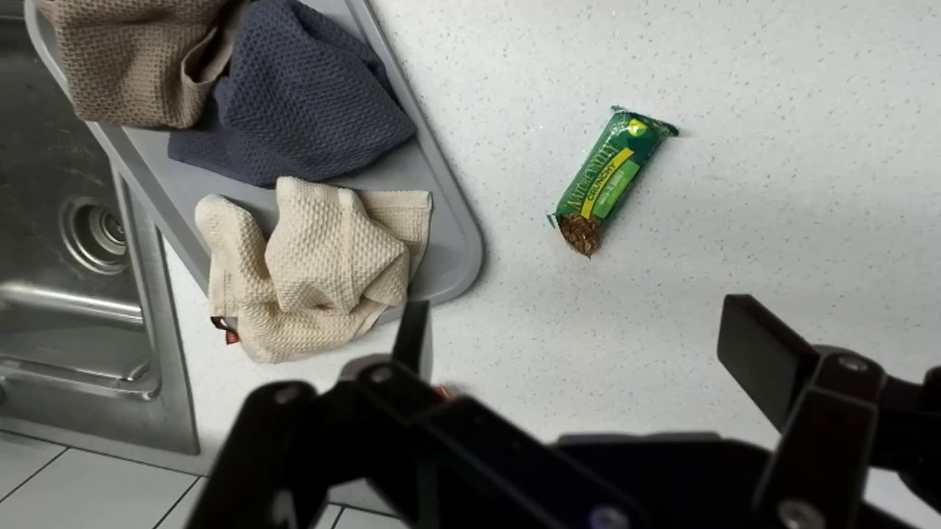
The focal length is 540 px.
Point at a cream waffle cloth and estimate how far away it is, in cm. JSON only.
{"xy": [305, 289], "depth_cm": 46.6}
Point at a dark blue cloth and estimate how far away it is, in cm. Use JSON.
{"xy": [302, 120], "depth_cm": 42.2}
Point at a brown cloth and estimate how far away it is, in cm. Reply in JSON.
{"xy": [145, 48], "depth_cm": 43.8}
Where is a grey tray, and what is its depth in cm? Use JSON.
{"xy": [167, 184], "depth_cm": 54.0}
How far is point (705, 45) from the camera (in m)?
0.41
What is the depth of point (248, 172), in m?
0.48
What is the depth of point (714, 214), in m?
0.45
